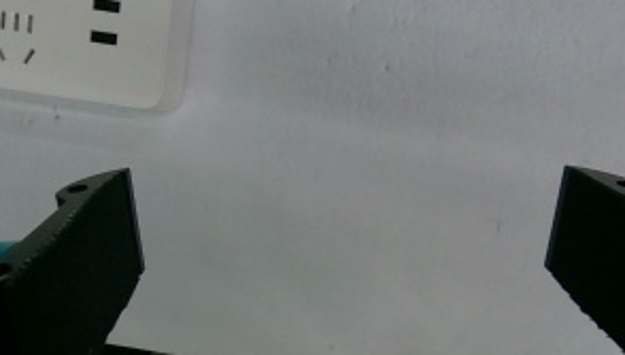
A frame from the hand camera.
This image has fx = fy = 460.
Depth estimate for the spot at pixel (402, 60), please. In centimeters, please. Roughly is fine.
23 cm

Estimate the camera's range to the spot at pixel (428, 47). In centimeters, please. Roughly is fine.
23 cm

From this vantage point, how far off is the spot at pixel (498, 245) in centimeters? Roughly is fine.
24 cm

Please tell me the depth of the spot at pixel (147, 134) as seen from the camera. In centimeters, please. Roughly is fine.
24 cm

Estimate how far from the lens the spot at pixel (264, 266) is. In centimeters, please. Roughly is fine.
24 cm

